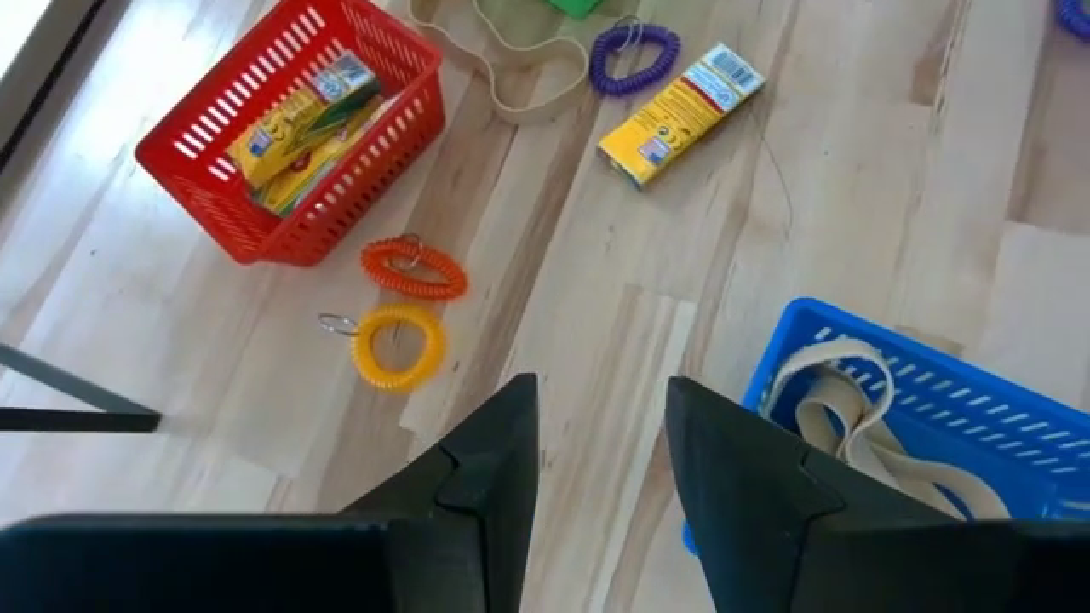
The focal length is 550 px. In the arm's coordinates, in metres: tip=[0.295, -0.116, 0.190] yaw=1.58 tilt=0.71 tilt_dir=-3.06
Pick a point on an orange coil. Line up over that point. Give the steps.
Orange coil: pixel (416, 269)
Going straight down, the gripper lands at: (591, 473)
Gap right in the picture ≈ -0.099 m
Gap up in the picture ≈ 0.115 m
Picture right, in the arm's axes = (cos(yaw), sin(yaw)) = (cos(1.58), sin(1.58)) = (-0.009, 1.000)
Picture up, in the arm's axes = (-sin(yaw), cos(yaw)) = (-1.000, -0.009)
Move = gap right · picture right + gap up · picture up = -0.099 · (-0.009, 1.000) + 0.115 · (-1.000, -0.009) = (-0.114, -0.100) m
Goal = tip + move = (0.295, -0.116) + (-0.114, -0.100) = (0.181, -0.216) m
Length of the move = √((-0.114)² + (-0.100)²) = 0.152 m
Lined up to begin with (within 0.02 m)? 0.152 ≥ 0.02, so no
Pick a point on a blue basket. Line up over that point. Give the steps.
Blue basket: pixel (954, 401)
Going straight down, the gripper lands at: (591, 473)
Gap right in the picture ≈ 0.151 m
Gap up in the picture ≈ 0.025 m
Picture right, in the arm's axes = (cos(yaw), sin(yaw)) = (cos(1.58), sin(1.58)) = (-0.009, 1.000)
Picture up, in the arm's axes = (-sin(yaw), cos(yaw)) = (-1.000, -0.009)
Move = gap right · picture right + gap up · picture up = 0.151 · (-0.009, 1.000) + 0.025 · (-1.000, -0.009) = (-0.026, 0.151) m
Goal = tip + move = (0.295, -0.116) + (-0.026, 0.151) = (0.269, 0.035) m
Length of the move = √((-0.026)² + 0.151²) = 0.153 m
Lined up to begin with (within 0.02 m)? 0.153 ≥ 0.02, so no
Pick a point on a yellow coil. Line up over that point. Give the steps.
Yellow coil: pixel (395, 346)
Going straight down, the gripper lands at: (591, 473)
Gap right in the picture ≈ -0.109 m
Gap up in the picture ≈ 0.070 m
Picture right, in the arm's axes = (cos(yaw), sin(yaw)) = (cos(1.58), sin(1.58)) = (-0.009, 1.000)
Picture up, in the arm's axes = (-sin(yaw), cos(yaw)) = (-1.000, -0.009)
Move = gap right · picture right + gap up · picture up = -0.109 · (-0.009, 1.000) + 0.070 · (-1.000, -0.009) = (-0.069, -0.110) m
Goal = tip + move = (0.295, -0.116) + (-0.069, -0.110) = (0.226, -0.226) m
Length of the move = √((-0.069)² + (-0.110)²) = 0.130 m
Lined up to begin with (within 0.02 m)? 0.130 ≥ 0.02, so no
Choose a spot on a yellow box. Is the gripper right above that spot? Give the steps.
Yellow box: pixel (678, 116)
Going straight down, the gripper lands at: (591, 473)
Gap right in the picture ≈ 0.053 m
Gap up in the picture ≈ 0.188 m
Picture right, in the arm's axes = (cos(yaw), sin(yaw)) = (cos(1.58), sin(1.58)) = (-0.009, 1.000)
Picture up, in the arm's axes = (-sin(yaw), cos(yaw)) = (-1.000, -0.009)
Move = gap right · picture right + gap up · picture up = 0.053 · (-0.009, 1.000) + 0.188 · (-1.000, -0.009) = (-0.188, 0.051) m
Goal = tip + move = (0.295, -0.116) + (-0.188, 0.051) = (0.107, -0.065) m
Length of the move = √((-0.188)² + 0.051²) = 0.195 m
Lined up (within 0.02 m)? 0.195 ≥ 0.02, so no
